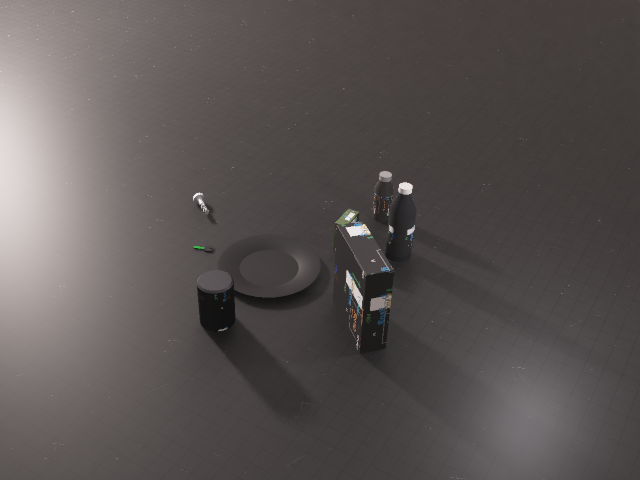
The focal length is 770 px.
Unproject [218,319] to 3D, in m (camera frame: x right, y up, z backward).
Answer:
(-0.206, -0.161, -1.557)

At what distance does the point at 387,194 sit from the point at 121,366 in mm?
759

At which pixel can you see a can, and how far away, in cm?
(216, 300), 152.7 cm

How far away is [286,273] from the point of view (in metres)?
1.738

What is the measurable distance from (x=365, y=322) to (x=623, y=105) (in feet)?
4.882

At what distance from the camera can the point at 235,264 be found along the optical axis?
5.752 feet

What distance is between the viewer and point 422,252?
1.825 m

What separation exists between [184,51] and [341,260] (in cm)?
150.0

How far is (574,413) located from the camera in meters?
1.432

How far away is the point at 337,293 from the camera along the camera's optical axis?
63.95 inches

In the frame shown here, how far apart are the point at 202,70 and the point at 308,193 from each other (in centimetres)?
85.2

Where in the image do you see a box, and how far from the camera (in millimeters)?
[362, 286], 1454 millimeters

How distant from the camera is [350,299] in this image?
1.541m

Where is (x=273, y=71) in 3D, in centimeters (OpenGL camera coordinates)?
(-16.0, 58.1, -264.5)

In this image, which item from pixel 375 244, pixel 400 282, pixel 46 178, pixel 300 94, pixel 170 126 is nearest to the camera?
pixel 375 244

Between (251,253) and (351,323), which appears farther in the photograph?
(251,253)

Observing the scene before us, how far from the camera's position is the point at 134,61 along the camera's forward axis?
2.677 m

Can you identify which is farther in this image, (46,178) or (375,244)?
(46,178)

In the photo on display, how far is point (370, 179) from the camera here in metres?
2.087
